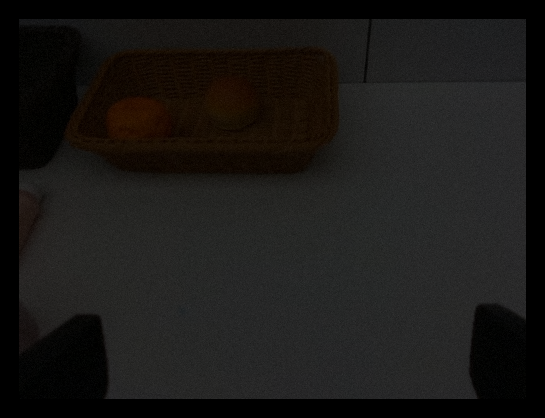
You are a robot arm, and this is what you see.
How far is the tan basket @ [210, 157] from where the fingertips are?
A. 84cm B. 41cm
B
